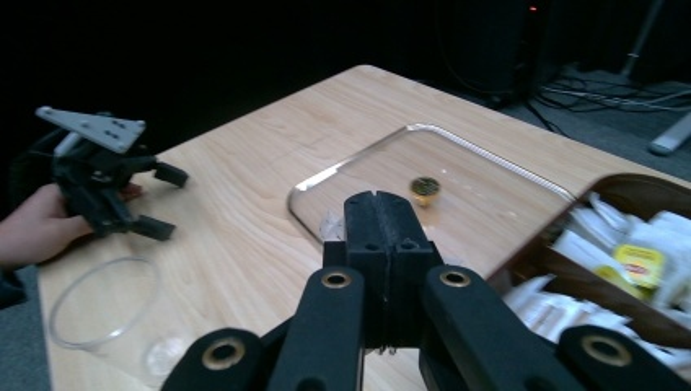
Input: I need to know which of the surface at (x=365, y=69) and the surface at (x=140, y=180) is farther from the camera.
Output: the surface at (x=365, y=69)
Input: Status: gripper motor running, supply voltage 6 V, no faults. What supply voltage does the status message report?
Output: 6 V
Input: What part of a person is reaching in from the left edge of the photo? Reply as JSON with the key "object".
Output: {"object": "hand"}
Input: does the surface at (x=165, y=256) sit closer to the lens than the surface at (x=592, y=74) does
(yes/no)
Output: yes
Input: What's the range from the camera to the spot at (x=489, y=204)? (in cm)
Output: approx. 39.1 centimetres
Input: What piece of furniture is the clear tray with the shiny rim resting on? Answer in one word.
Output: Table
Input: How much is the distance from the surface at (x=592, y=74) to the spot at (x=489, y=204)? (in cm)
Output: approx. 206.0 centimetres
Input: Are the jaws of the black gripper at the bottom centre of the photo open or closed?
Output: Closed
